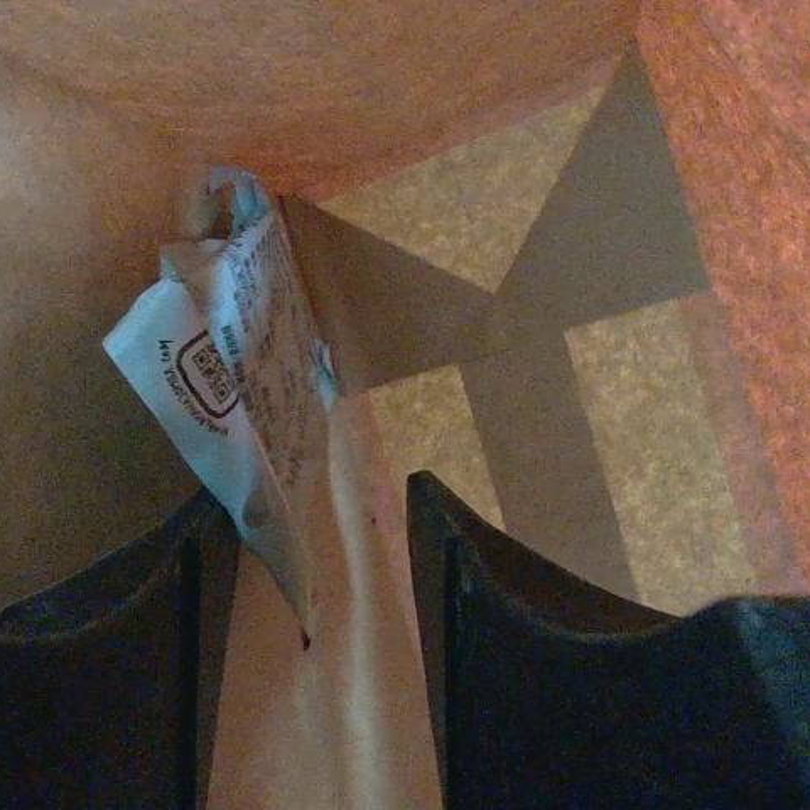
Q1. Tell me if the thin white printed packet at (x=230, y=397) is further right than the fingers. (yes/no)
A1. No

